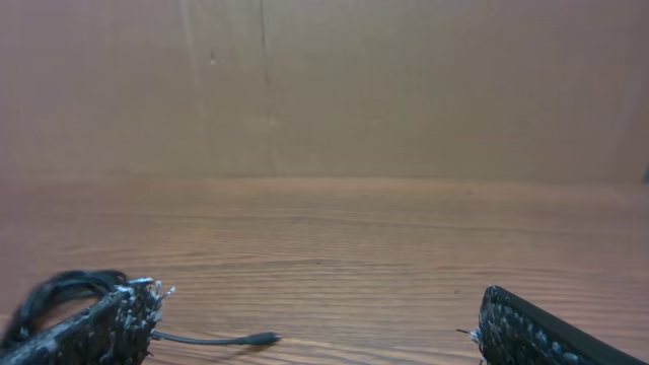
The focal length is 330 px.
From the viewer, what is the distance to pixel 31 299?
0.33 meters

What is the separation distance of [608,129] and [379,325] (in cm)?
52.7

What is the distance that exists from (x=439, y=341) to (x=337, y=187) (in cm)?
33.7

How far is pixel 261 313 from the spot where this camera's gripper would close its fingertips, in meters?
0.27

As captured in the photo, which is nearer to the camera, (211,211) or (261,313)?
(261,313)

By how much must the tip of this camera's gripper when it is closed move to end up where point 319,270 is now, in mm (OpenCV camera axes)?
(-2, 71, 296)

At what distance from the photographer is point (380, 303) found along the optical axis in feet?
1.11

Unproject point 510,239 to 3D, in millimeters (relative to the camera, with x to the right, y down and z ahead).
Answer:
(248, 77, 428)

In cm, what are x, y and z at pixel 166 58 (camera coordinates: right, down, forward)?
(-28.0, -22.3, 59.3)

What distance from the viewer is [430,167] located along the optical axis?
0.60 m

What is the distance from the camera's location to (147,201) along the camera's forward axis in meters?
0.57

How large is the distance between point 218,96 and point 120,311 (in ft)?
1.91

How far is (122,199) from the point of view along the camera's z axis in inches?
23.12

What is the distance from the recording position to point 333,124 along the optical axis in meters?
0.60

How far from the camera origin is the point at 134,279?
15.23 inches

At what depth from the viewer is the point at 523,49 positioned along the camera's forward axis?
511 mm

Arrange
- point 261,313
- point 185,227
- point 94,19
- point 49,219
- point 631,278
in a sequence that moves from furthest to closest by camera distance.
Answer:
point 94,19 > point 49,219 > point 185,227 > point 631,278 > point 261,313

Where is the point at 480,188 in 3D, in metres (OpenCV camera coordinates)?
(0.276, 0.012, 0.570)

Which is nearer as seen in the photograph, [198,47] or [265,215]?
[265,215]

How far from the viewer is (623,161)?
55.5cm

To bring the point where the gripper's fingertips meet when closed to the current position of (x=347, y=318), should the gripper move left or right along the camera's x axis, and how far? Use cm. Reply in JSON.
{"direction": "right", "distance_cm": 2.6}

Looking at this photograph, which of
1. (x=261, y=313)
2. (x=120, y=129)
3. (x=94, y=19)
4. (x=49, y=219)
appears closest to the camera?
(x=261, y=313)

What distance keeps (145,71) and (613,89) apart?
2.614 ft

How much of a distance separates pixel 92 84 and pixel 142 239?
0.37 metres

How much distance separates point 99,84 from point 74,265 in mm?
379

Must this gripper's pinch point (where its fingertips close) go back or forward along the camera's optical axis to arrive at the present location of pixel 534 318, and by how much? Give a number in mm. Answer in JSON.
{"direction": "back", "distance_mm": 22}

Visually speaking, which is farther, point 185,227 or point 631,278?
point 185,227
